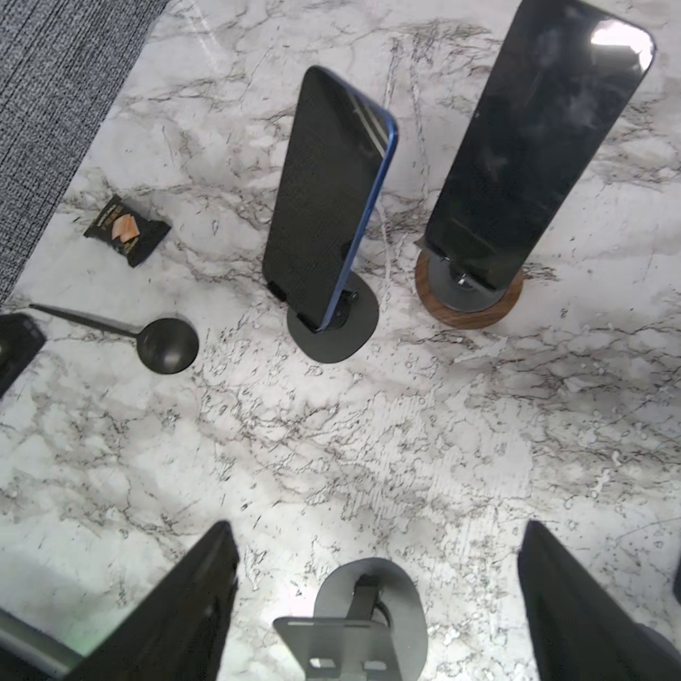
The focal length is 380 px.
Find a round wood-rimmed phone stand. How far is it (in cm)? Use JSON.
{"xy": [452, 301], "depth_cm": 33.3}
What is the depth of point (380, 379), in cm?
33.3
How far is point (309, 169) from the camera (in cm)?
24.0
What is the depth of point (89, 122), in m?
0.49
